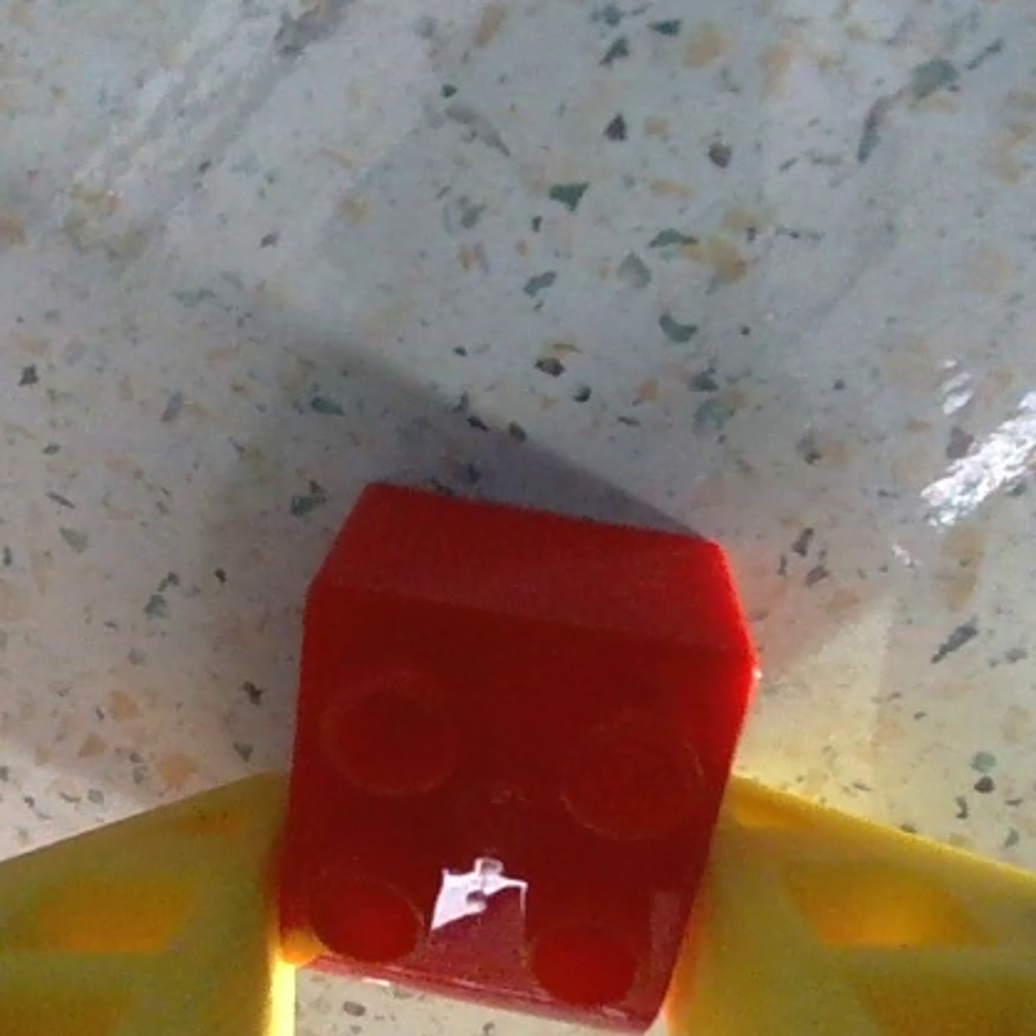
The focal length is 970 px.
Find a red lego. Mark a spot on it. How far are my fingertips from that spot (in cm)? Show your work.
Where the fingertips would meet: pixel (479, 816), depth ≈ 9.3 cm
Red lego: pixel (529, 680), depth ≈ 6.9 cm
Forward = object depth - fingertip depth = 6.9 - 9.3 = -2.4 cm
Right of the fingertips ≈ 0.3 cm
Down from the fingertips ≈ -1.9 cm
Distance = sqrt(forward^2 + right^2 + down^2) = sqrt((-2.4)^2 + 0.3^2 + (-1.9)^2) = 3.1 cm
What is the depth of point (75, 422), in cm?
8.6
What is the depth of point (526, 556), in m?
0.076
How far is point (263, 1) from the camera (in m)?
0.072
